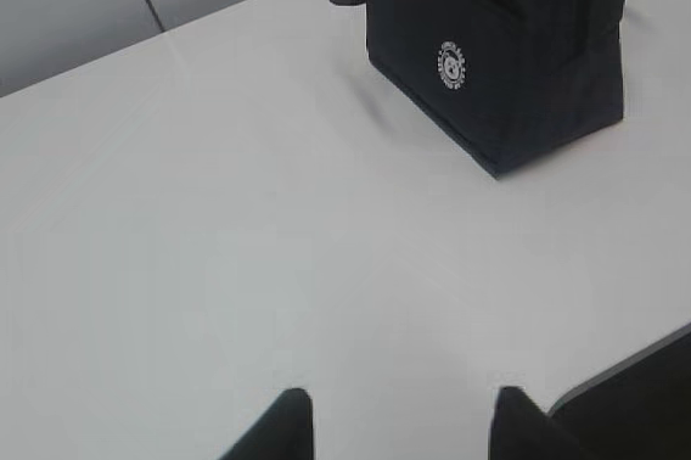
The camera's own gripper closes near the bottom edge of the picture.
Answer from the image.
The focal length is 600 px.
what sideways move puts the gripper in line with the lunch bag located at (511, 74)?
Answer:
Right 3.0 inches
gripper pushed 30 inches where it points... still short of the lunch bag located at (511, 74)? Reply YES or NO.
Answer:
NO
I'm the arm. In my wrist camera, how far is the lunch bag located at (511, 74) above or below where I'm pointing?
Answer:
Up 2.2 inches
